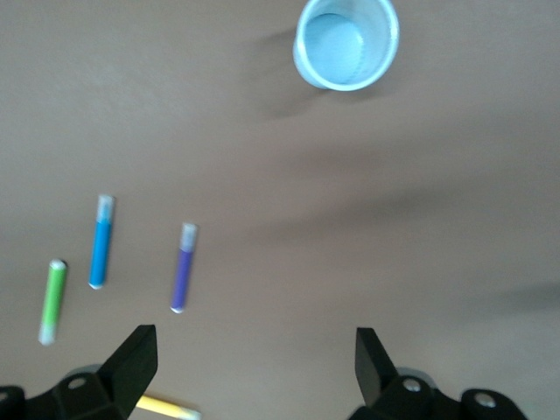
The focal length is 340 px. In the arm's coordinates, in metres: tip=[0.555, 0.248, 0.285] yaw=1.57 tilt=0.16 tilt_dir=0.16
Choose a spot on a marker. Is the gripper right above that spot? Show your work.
Marker: pixel (106, 205)
Where the gripper would land: (265, 196)
Offset right in the image ≈ -0.204 m
Offset up in the image ≈ -0.006 m
Image right, in the arm's axes = (cos(yaw), sin(yaw)) = (cos(1.57), sin(1.57)) = (0.001, 1.000)
Image up, in the arm's axes = (-sin(yaw), cos(yaw)) = (-1.000, 0.001)
Move = offset right * image right + offset up * image up = -0.204 * (0.001, 1.000) + (-0.006) * (-1.000, 0.001) = (0.006, -0.204) m
New position = tip + move = (0.555, 0.248) + (0.006, -0.204) = (0.561, 0.044) m
Length of the move = sqrt(0.006^2 + (-0.204)^2) = 0.204 m
Lined up (within 0.02 m)? 0.204 >= 0.02, so no
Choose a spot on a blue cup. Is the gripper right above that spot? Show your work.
Blue cup: pixel (346, 38)
Where the gripper would land: (265, 196)
Offset right in the image ≈ 0.097 m
Offset up in the image ≈ 0.187 m
Image right, in the arm's axes = (cos(yaw), sin(yaw)) = (cos(1.57), sin(1.57)) = (0.001, 1.000)
Image up, in the arm's axes = (-sin(yaw), cos(yaw)) = (-1.000, 0.001)
Move = offset right * image right + offset up * image up = 0.097 * (0.001, 1.000) + 0.187 * (-1.000, 0.001) = (-0.187, 0.097) m
New position = tip + move = (0.555, 0.248) + (-0.187, 0.097) = (0.368, 0.345) m
Length of the move = sqrt((-0.187)^2 + 0.097^2) = 0.211 m
Lined up (within 0.02 m)? 0.211 >= 0.02, so no
